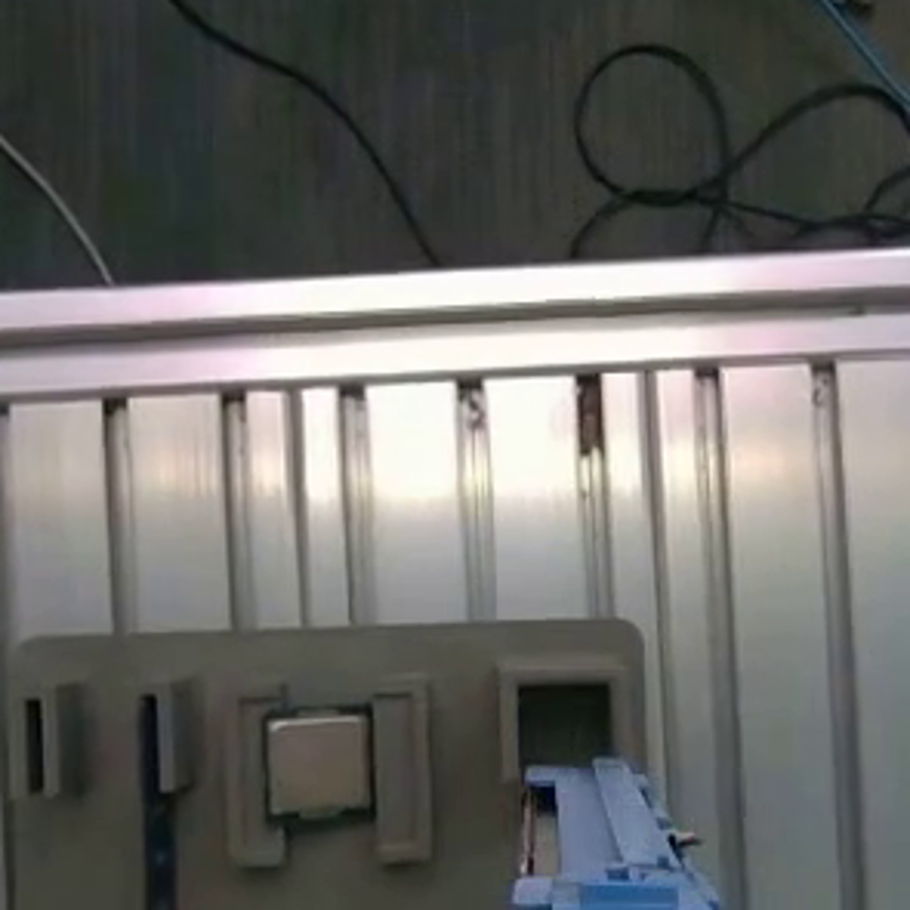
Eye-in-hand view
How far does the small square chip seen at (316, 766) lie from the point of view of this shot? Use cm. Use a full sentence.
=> The small square chip seen at (316, 766) sits 39.3 centimetres from the camera.
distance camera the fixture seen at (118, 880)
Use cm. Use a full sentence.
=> The z-distance from the camera to the fixture seen at (118, 880) is 39.9 centimetres.
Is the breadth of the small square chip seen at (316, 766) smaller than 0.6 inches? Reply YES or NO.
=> NO.
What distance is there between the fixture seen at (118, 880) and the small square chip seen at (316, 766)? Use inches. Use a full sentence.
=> The distance separating the fixture seen at (118, 880) and the small square chip seen at (316, 766) is roughly 3.0 inches.
